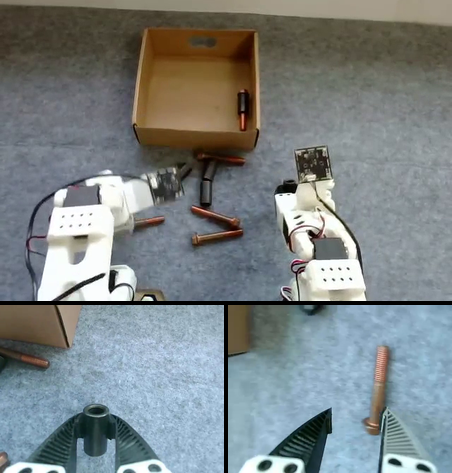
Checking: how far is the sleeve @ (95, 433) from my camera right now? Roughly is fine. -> 109 millimeters
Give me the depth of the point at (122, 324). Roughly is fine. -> 186 millimeters
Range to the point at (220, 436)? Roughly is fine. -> 152 millimeters
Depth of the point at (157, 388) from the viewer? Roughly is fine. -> 163 millimeters
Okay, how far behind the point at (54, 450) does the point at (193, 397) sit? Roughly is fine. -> 79 millimeters
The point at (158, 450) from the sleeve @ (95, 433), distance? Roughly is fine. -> 69 millimeters
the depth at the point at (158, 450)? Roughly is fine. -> 144 millimeters
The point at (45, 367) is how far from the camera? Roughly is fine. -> 159 millimeters
